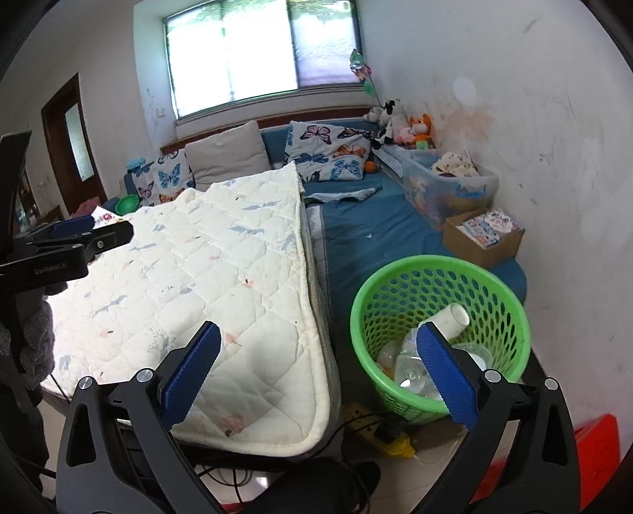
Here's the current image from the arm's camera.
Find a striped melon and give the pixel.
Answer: not found
Checking: how far is the green basket from my camera right now? Round it. Don't use digits.
Answer: forty centimetres
What is the Euclidean distance between point (137, 363) and the white paper cup at (455, 316)? Round it. Don't use digits.
Answer: fifty centimetres
